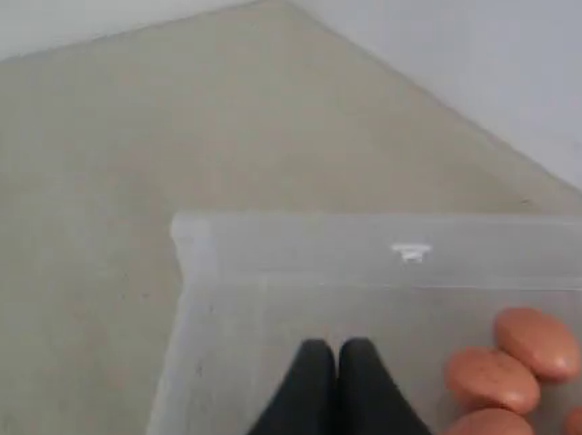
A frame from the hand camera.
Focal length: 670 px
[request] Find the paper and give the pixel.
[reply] not in frame
[request] At which pixel can you see the box floor, and how far away, in meters?
[reply] (x=253, y=358), 0.472m
